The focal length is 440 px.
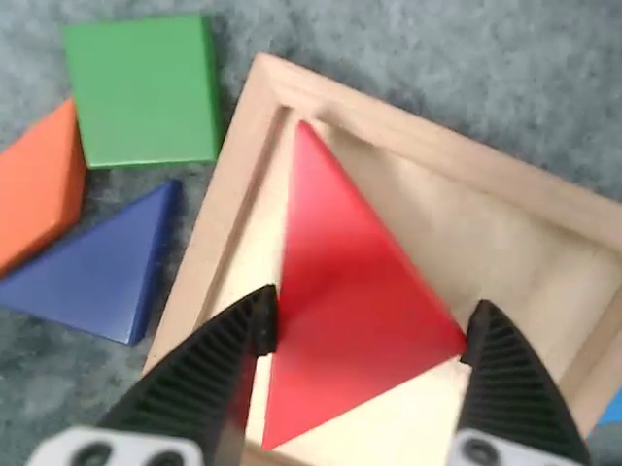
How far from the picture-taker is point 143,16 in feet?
0.392

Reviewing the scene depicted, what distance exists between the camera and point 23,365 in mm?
145

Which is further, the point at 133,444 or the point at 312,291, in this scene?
the point at 312,291

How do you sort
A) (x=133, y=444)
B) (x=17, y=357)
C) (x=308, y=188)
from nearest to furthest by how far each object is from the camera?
(x=133, y=444)
(x=308, y=188)
(x=17, y=357)

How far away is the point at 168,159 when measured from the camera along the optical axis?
0.388ft

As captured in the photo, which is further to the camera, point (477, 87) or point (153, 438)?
point (477, 87)

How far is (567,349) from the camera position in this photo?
4.89 inches

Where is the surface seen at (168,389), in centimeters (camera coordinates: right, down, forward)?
(-3.0, 3.1, 8.6)

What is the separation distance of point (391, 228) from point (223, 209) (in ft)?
0.156

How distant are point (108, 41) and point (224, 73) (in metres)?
0.029

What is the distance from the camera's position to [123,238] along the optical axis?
0.125m

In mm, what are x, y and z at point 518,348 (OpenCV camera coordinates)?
(45, 26, 100)

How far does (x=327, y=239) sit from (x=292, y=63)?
1.78 inches

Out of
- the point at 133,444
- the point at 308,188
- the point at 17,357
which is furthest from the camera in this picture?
the point at 17,357

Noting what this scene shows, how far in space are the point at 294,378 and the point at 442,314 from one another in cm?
4.5

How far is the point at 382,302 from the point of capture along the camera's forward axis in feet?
0.377

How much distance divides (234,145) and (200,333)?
0.163 feet

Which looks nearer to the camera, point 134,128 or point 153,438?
point 153,438

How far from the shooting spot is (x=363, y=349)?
119 millimetres

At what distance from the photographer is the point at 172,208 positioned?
0.128m

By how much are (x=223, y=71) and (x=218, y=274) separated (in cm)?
5.7

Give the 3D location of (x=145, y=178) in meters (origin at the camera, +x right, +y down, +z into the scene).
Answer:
(-0.051, -0.016, 0.128)

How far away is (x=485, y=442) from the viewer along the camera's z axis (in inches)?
2.84
